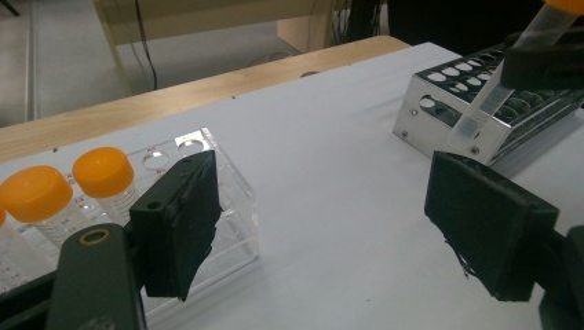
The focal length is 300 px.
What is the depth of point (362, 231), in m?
0.25
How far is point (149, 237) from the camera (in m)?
0.07
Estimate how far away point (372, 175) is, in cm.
29.6
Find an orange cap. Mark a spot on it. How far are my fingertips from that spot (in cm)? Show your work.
Where the fingertips would meet: at (318, 170), depth ≈ 11.2 cm
Orange cap: at (102, 168), depth ≈ 12.1 cm
Forward = object depth - fingertip depth = 12.1 - 11.2 = 0.9 cm
Right of the fingertips ≈ -8.7 cm
Down from the fingertips ≈ -0.1 cm
Straight-line distance = sqrt(forward^2 + right^2 + down^2) = sqrt(0.9^2 + (-8.7)^2 + (-0.1)^2) = 8.7 cm
